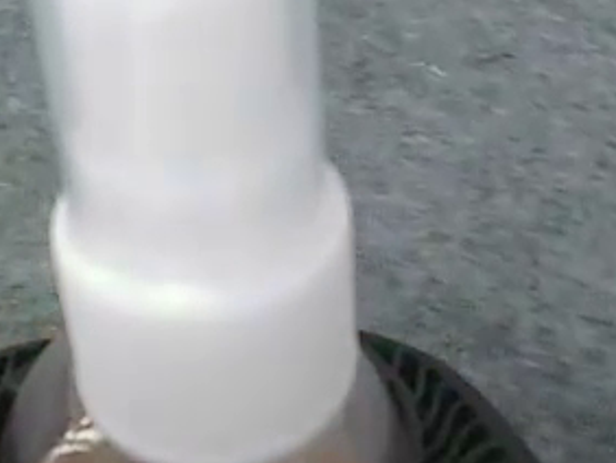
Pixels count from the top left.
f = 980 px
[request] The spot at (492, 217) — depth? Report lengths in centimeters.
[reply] Depth: 31.4 cm.
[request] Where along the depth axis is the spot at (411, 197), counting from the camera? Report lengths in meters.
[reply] Close to 0.317 m.
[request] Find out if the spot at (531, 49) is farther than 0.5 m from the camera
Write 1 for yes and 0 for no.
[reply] 0
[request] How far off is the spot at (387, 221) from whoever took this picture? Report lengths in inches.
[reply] Estimated at 12.3 in.
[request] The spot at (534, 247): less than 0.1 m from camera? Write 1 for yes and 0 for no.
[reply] 0
